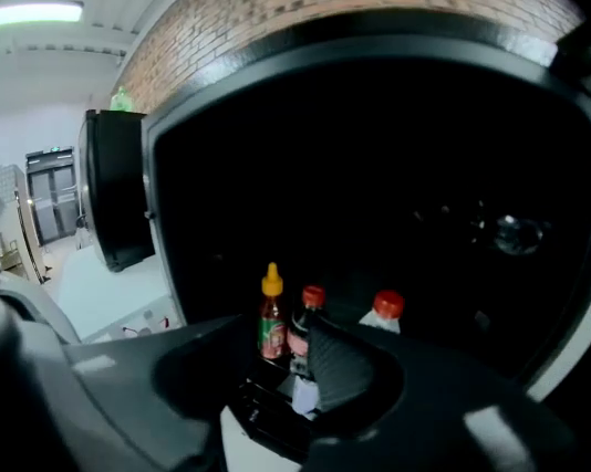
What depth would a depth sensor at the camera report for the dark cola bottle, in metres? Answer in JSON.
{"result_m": 0.206}

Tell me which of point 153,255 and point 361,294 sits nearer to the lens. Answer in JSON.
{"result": "point 361,294"}

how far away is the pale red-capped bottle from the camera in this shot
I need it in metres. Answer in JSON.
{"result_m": 0.160}

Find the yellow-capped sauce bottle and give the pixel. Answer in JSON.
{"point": [272, 326]}

